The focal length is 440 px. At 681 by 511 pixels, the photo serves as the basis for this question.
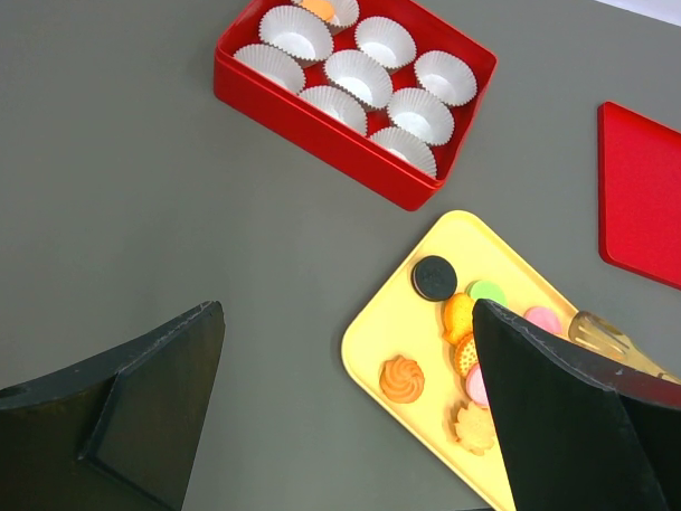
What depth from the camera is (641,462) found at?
61mm

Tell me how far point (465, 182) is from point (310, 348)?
259mm

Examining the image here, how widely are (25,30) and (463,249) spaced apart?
18.64 inches

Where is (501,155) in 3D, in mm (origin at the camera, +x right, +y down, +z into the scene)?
(194, -120, 522)

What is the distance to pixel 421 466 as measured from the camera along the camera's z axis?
380mm

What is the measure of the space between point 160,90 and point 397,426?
1.271 ft

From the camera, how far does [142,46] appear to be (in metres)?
0.43

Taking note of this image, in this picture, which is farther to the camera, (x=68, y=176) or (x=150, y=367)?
(x=68, y=176)

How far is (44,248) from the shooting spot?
0.35 metres

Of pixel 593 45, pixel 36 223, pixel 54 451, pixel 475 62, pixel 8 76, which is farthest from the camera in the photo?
pixel 593 45

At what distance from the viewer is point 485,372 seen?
133mm

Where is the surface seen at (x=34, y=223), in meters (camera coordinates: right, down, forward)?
(-0.250, -0.027, 0.355)

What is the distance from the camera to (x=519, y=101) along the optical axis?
56.1 centimetres

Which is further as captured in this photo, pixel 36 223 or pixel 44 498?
pixel 36 223

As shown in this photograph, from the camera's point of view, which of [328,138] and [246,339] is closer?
[246,339]

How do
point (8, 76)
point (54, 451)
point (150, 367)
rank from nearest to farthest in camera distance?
point (54, 451)
point (150, 367)
point (8, 76)

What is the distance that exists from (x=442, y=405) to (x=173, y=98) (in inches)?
15.27

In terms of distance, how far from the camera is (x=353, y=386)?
0.39 meters

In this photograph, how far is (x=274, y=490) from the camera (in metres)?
0.34

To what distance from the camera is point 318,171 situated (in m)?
0.44

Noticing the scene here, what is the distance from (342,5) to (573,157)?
344 mm

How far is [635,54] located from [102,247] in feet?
2.59

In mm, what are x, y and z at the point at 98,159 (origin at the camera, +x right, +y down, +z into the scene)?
(-214, -85, 386)
